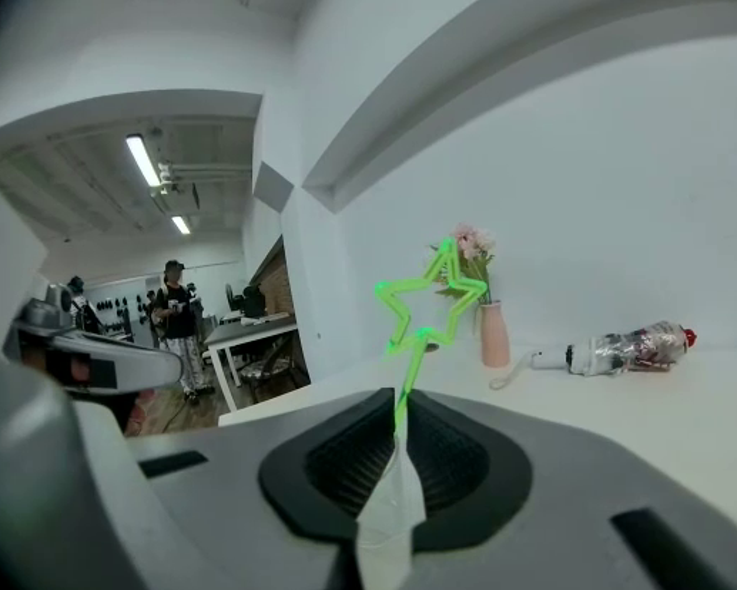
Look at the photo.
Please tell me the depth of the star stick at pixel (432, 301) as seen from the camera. 24.7 in
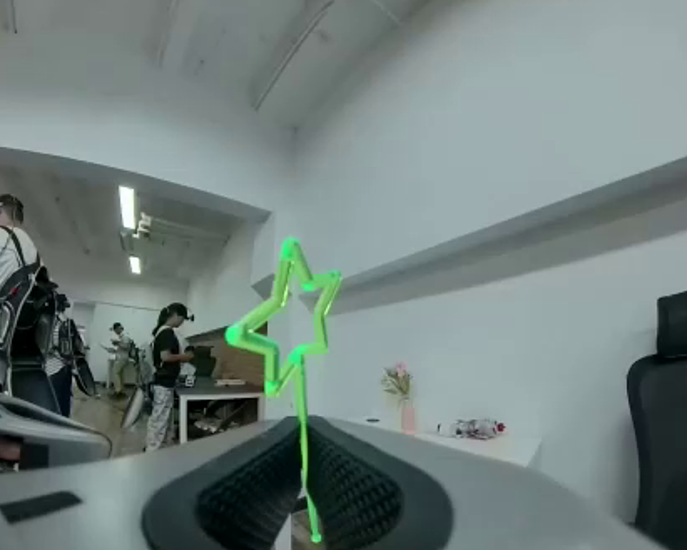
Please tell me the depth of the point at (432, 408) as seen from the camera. 38.8 in
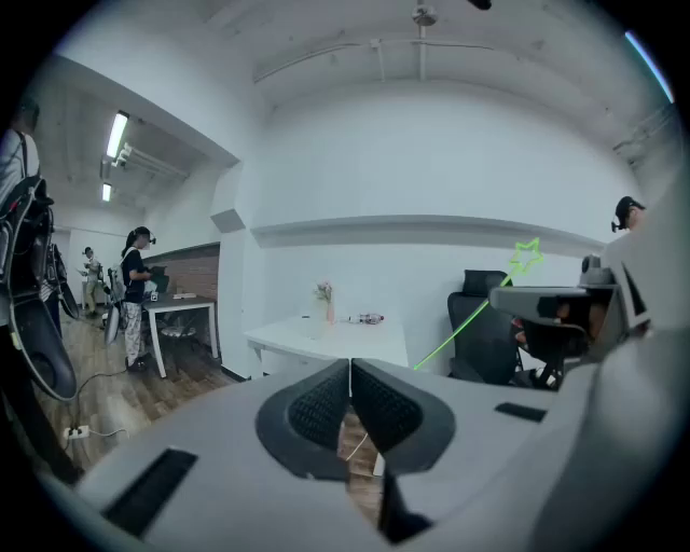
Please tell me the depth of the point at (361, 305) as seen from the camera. 46.1 in
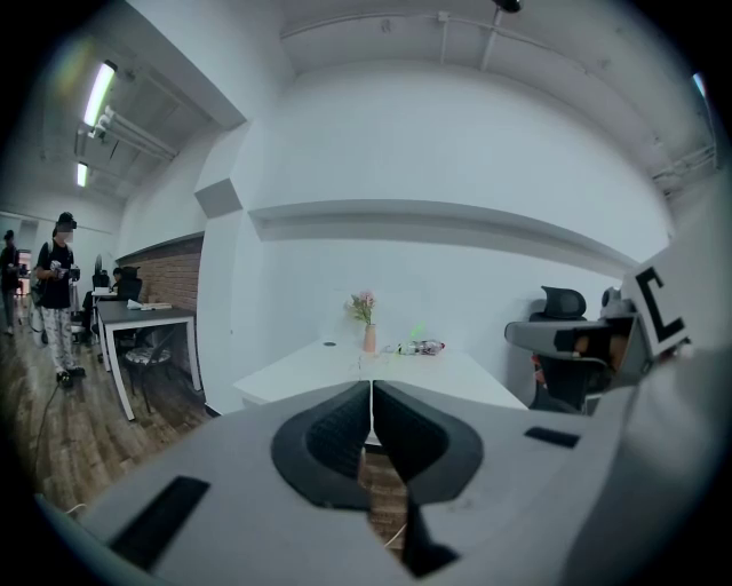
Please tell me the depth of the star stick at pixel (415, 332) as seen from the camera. 34.1 in
